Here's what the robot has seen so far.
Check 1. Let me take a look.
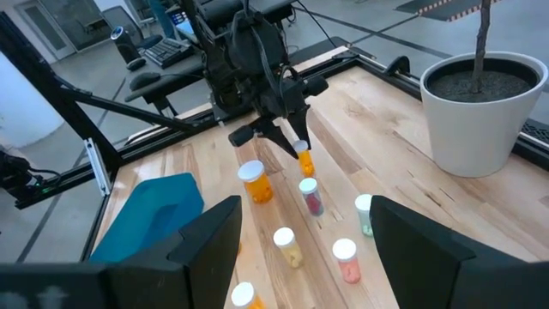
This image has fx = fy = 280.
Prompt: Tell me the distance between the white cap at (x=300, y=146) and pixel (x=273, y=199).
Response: Estimated: 10.6 centimetres.

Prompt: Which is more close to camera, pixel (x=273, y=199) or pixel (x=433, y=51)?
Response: It looks like pixel (x=273, y=199) is nearer.

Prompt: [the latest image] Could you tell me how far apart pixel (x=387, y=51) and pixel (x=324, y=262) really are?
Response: Around 301.7 centimetres.

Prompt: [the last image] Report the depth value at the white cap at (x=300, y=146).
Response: Close to 47.9 centimetres.

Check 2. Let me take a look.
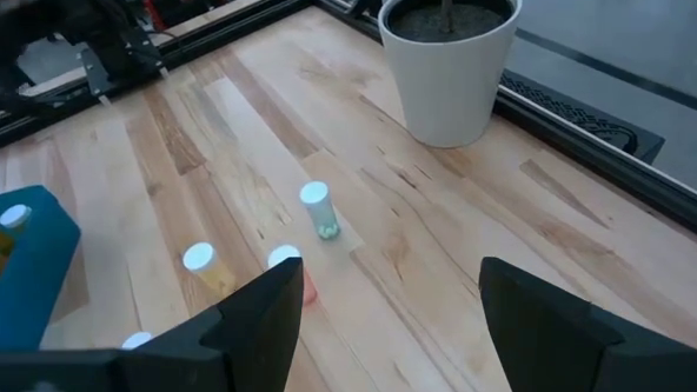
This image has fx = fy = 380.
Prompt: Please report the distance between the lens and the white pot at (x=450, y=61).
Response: 33.9 centimetres, roughly.

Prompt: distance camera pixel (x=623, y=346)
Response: I'd estimate 5.9 centimetres.

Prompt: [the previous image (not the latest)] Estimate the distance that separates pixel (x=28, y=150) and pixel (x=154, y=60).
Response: It comes to 350.6 centimetres.

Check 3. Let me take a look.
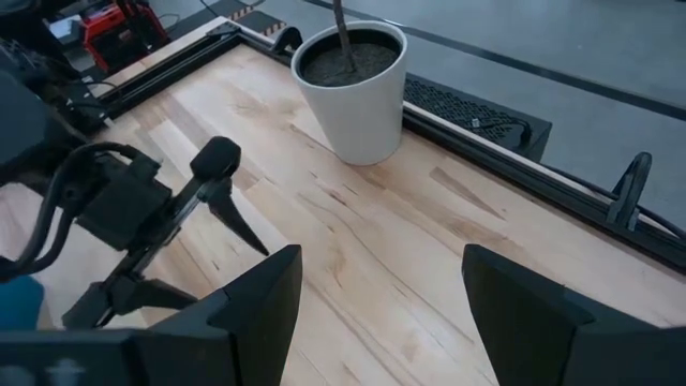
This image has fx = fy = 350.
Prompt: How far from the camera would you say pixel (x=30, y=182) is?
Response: 24.7 centimetres or so.

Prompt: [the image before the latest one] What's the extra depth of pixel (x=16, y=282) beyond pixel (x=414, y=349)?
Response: By about 5.3 centimetres.

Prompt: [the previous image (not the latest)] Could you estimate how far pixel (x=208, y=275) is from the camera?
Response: Approximately 33.1 centimetres.

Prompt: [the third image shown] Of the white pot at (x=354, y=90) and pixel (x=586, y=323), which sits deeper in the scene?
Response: The white pot at (x=354, y=90) is more distant.

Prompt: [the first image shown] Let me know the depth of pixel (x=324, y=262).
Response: Approximately 37.8 centimetres.

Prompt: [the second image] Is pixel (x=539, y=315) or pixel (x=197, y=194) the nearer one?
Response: Pixel (x=539, y=315), I think.

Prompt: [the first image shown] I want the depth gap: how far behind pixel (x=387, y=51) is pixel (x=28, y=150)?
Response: by 63.2 centimetres

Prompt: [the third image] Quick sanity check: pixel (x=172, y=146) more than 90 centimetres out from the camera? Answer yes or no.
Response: no

